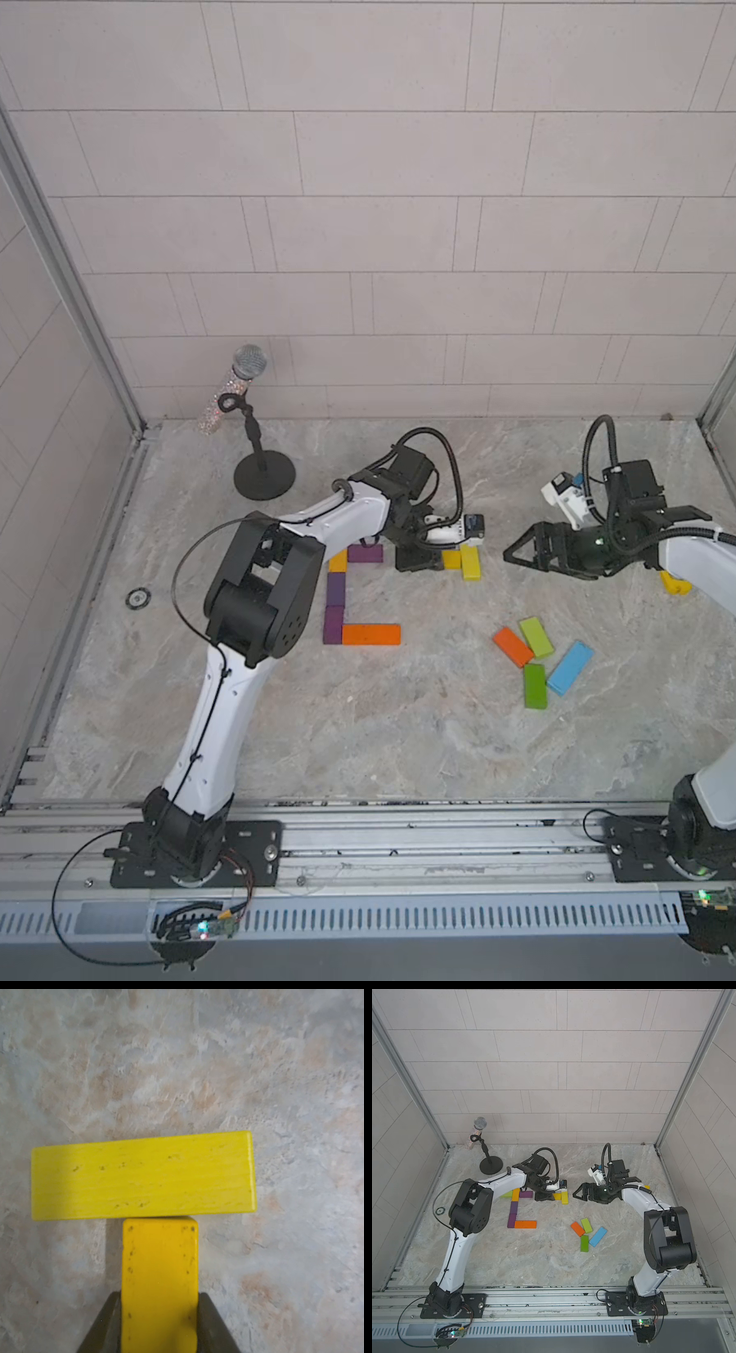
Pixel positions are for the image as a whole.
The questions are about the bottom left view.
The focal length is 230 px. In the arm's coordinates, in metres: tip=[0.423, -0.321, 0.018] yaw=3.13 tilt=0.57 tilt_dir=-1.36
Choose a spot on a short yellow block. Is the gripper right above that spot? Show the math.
Short yellow block: at (159, 1256)
Where the gripper would land: (162, 1300)
Offset right in the picture ≈ 0.001 m
Offset up in the picture ≈ 0.021 m
Picture right, in the arm's axes = (cos(yaw), sin(yaw)) = (cos(3.13), sin(3.13)) = (-1.000, 0.012)
Picture up, in the arm's axes = (-sin(yaw), cos(yaw)) = (-0.012, -1.000)
Move = offset right × picture right + offset up × picture up = 0.001 × (-1.000, 0.012) + 0.021 × (-0.012, -1.000) = (-0.001, -0.021) m
New position = tip + move = (0.423, -0.321) + (-0.001, -0.021) = (0.422, -0.342) m
Length of the move = √((-0.001)² + (-0.021)²) = 0.021 m
Lined up (within 0.02 m)? 0.021 ≥ 0.02, so no
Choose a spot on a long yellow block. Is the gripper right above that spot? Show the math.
Long yellow block: at (143, 1175)
Where the gripper would land: (162, 1300)
Offset right in the picture ≈ -0.006 m
Offset up in the picture ≈ 0.048 m
Picture right, in the arm's axes = (cos(yaw), sin(yaw)) = (cos(3.13), sin(3.13)) = (-1.000, 0.012)
Picture up, in the arm's axes = (-sin(yaw), cos(yaw)) = (-0.012, -1.000)
Move = offset right × picture right + offset up × picture up = -0.006 × (-1.000, 0.012) + 0.048 × (-0.012, -1.000) = (0.005, -0.048) m
New position = tip + move = (0.423, -0.321) + (0.005, -0.048) = (0.428, -0.369) m
Length of the move = √(0.005² + (-0.048)²) = 0.048 m
Lined up (within 0.02 m)? 0.048 ≥ 0.02, so no
